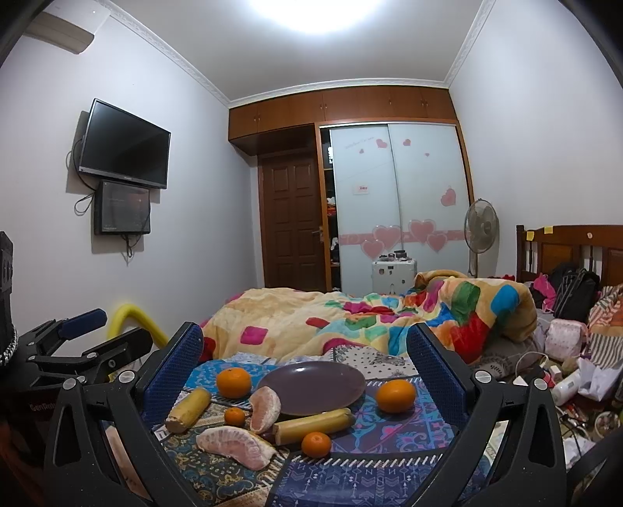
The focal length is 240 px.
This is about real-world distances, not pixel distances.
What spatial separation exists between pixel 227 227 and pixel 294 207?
2.967 ft

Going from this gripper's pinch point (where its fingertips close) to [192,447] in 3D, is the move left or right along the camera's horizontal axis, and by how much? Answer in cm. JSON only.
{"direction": "left", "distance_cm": 15.5}

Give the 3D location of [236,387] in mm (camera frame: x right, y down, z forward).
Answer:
(-120, 225, 368)

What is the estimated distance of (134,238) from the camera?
1202 mm

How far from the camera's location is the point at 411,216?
2.091m

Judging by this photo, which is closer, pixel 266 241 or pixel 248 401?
pixel 248 401

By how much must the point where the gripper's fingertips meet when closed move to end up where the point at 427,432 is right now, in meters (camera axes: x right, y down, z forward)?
(0.167, 0.201, 0.105)

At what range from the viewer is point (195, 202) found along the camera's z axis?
6.168ft

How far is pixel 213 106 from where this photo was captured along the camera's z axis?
204.4 centimetres

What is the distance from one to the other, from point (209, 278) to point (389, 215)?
5.765 feet

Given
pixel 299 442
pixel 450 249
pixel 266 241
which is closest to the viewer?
pixel 299 442

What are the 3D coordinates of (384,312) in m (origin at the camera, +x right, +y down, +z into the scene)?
(0.363, 0.245, 1.039)

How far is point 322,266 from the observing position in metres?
2.872

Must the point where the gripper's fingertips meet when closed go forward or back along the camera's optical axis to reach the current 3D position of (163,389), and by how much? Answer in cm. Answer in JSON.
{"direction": "back", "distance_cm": 5.9}

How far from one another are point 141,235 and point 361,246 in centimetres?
184.4

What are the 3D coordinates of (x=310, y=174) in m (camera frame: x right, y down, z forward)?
(0.066, -1.027, 2.846)

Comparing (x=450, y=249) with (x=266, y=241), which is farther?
(x=266, y=241)

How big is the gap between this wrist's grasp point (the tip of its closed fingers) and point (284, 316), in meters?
0.828

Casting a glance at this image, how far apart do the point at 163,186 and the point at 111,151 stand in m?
0.489

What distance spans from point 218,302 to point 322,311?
4.877ft

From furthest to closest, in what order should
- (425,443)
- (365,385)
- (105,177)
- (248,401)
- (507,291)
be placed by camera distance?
(105,177), (507,291), (365,385), (248,401), (425,443)

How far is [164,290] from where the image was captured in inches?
57.69

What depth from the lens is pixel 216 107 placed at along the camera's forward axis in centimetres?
209.8

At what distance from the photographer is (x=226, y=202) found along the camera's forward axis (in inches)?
94.86

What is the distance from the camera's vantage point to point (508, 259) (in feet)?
4.551

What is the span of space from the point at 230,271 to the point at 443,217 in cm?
220.6
